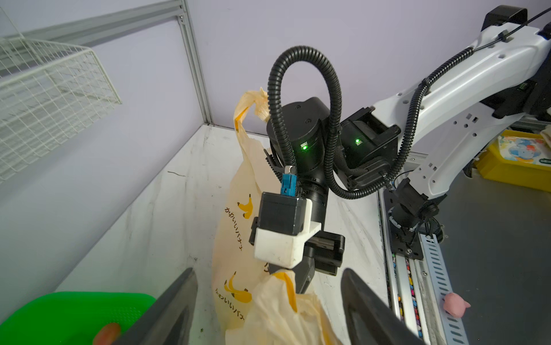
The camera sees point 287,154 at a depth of 16.1 centimetres.
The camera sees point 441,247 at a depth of 50.1 centimetres.
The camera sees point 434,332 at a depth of 38.4 centimetres.
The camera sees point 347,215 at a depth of 56.2 centimetres.
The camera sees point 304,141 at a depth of 19.4 centimetres.
